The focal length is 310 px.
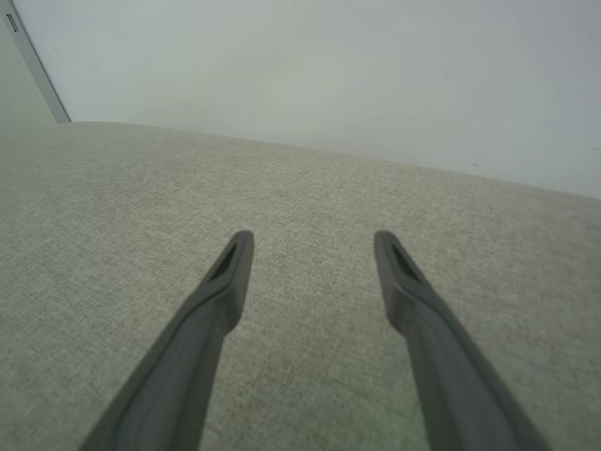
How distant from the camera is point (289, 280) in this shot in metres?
0.148

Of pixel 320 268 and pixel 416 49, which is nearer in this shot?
pixel 320 268

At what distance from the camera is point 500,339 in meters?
0.115

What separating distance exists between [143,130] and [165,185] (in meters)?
0.184

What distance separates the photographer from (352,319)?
12.9 centimetres

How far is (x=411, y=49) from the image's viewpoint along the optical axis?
0.340 meters

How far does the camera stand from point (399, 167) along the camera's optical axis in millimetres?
257

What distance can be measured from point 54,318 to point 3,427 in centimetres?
4.8

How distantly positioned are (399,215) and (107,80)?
72.9 cm

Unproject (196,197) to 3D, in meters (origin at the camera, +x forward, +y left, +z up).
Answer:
(0.218, 0.074, 0.020)

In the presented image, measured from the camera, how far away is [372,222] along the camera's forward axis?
0.594 feet

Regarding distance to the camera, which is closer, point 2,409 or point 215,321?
point 215,321

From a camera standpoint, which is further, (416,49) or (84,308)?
(416,49)

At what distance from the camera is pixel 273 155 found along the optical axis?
0.914 ft

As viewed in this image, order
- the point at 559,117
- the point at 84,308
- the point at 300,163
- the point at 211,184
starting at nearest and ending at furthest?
1. the point at 84,308
2. the point at 211,184
3. the point at 300,163
4. the point at 559,117

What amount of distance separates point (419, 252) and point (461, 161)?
0.927 ft

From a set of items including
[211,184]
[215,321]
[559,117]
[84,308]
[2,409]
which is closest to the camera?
[215,321]

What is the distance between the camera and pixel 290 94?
0.450 meters

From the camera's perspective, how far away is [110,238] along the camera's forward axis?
187 mm

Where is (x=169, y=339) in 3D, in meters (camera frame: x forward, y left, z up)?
(0.068, 0.029, -0.025)

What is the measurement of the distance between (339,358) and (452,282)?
0.215ft

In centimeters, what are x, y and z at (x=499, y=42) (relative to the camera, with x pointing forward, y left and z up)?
(29.7, -20.4, 18.8)

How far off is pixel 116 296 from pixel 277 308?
80 mm
